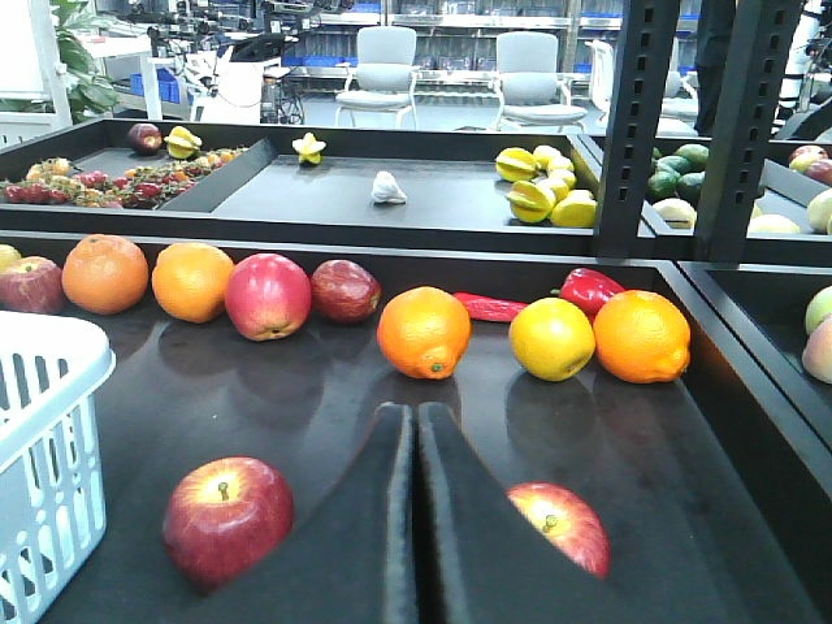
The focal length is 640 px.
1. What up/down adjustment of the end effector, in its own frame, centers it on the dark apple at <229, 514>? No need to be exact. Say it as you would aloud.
Down: seven inches
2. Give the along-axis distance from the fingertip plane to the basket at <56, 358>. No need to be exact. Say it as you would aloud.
Eleven inches
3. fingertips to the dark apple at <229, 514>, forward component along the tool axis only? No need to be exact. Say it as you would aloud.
Eight inches
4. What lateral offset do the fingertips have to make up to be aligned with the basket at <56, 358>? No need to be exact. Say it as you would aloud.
Left: nine inches
